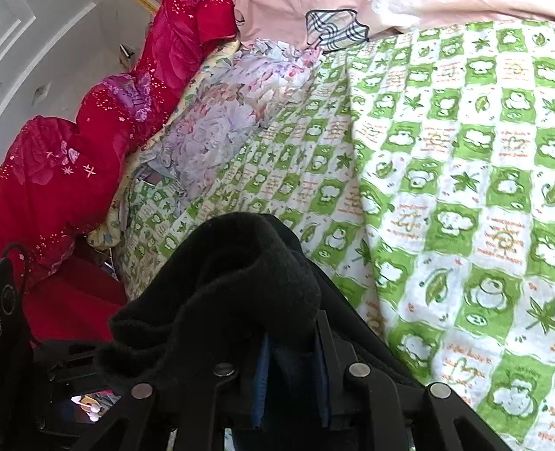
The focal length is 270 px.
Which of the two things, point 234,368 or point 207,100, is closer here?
point 234,368

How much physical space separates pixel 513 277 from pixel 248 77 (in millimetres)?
586

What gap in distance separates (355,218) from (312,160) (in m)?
0.13

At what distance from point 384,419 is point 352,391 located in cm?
1.6

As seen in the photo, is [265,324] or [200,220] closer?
[265,324]

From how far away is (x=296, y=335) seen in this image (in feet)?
0.34

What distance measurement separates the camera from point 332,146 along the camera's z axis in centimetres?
32.3

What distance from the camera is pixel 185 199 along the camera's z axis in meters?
0.55

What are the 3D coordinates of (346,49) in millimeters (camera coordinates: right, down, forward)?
(124, -336, 417)

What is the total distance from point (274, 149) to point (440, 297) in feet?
1.13

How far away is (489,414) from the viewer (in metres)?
0.08

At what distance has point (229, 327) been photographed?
9.7cm

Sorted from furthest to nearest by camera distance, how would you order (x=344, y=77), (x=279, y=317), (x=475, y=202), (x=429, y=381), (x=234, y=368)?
(x=344, y=77)
(x=475, y=202)
(x=429, y=381)
(x=279, y=317)
(x=234, y=368)

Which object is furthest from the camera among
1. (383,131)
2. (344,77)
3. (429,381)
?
(344,77)

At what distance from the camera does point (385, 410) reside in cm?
5.5

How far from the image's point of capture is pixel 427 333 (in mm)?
140

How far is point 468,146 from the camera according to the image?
0.619ft

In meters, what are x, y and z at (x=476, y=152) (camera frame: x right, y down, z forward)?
(0.171, -0.068, 0.181)

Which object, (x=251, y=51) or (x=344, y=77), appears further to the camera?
(x=251, y=51)

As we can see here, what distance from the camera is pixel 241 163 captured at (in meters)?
0.50

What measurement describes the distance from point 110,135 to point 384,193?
1.784 feet

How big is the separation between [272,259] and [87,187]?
563 millimetres

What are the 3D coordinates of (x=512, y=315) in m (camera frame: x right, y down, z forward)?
(0.133, 0.048, 0.102)
